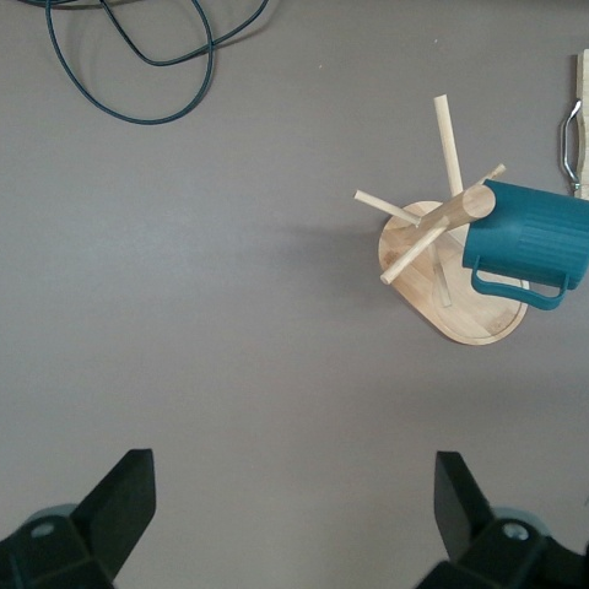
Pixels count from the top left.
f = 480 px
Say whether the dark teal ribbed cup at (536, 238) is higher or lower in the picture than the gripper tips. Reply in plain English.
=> The dark teal ribbed cup at (536, 238) is higher in the picture.
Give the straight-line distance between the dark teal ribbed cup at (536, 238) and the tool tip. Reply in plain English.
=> Distance from the fingertips to the dark teal ribbed cup at (536, 238): 302 mm.
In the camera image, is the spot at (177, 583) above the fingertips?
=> No.
